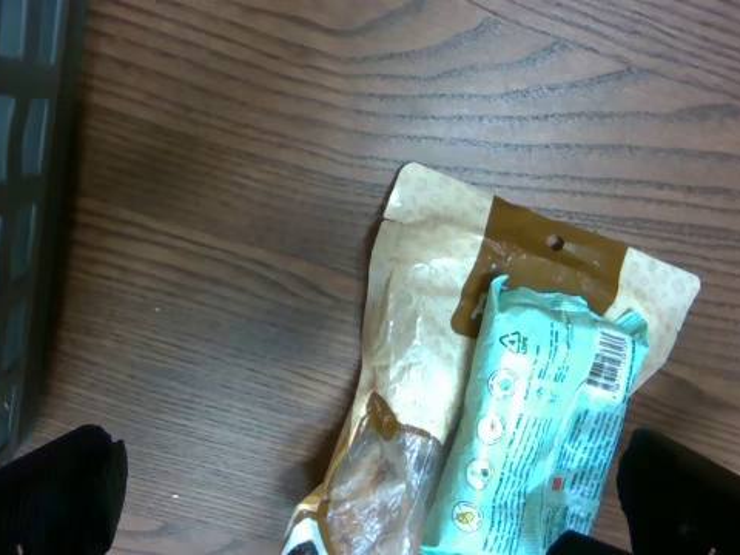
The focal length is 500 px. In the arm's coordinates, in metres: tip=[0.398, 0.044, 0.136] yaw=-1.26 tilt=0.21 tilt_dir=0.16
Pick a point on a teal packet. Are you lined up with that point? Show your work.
Teal packet: at (557, 359)
Going straight down, the gripper lands at: (344, 275)
Gap right in the picture ≈ 0.086 m
Gap up in the picture ≈ -0.024 m
Picture right, in the arm's axes = (cos(yaw), sin(yaw)) = (cos(-1.26), sin(-1.26)) = (0.306, -0.952)
Picture up, in the arm's axes = (-sin(yaw), cos(yaw)) = (0.952, 0.306)
Move = gap right * picture right + gap up * picture up = 0.086 * (0.306, -0.952) + (-0.024) * (0.952, 0.306) = (0.003, -0.089) m
New position = tip + move = (0.398, 0.044) + (0.003, -0.089) = (0.401, -0.045) m
Length of the move = sqrt(0.003^2 + (-0.089)^2) = 0.089 m
Lined up (within 0.02 m)? 0.089 >= 0.02, so no
